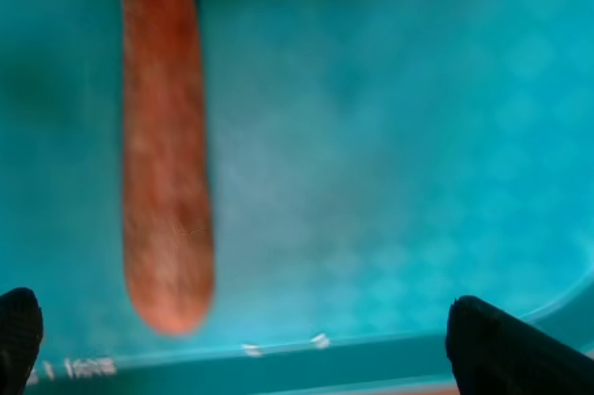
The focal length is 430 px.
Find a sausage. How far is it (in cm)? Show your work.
Pixel: (167, 219)
Edges: (124, 130), (204, 127)
Apparent span = sqrt((204 - 124)^2 + (130 - 127)^2) = 80 px
Actual span ≈ 2.0 cm
Distance from the camera = focal length * actual span / apparent span = 430 * 2.0 / 80 = 10.8 cm
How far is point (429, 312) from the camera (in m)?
0.173
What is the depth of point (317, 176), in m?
0.136
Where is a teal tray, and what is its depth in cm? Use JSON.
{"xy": [433, 53], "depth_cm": 11.8}
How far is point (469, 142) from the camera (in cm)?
13.3
